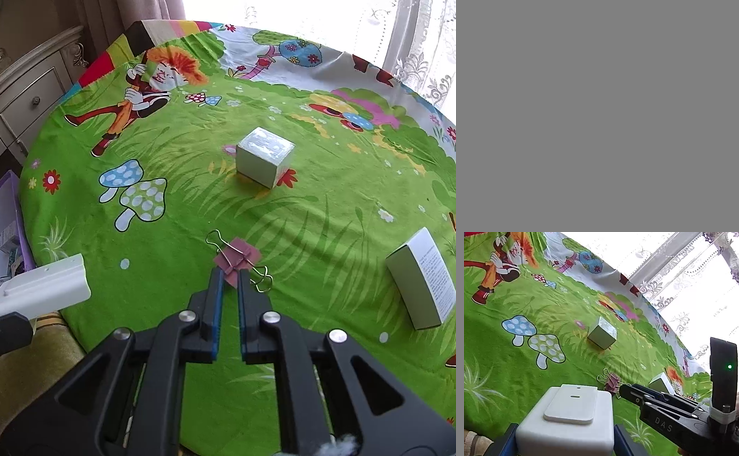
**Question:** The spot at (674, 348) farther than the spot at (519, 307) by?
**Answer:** The gap is 16.7 inches.

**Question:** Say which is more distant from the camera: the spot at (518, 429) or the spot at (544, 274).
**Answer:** The spot at (544, 274) is farther.

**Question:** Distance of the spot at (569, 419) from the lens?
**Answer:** Estimated at 3.7 inches.

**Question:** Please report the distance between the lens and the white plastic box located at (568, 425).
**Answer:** Somewhere near 3.7 inches.

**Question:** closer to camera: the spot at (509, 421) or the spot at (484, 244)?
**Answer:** The spot at (509, 421) sits closer.

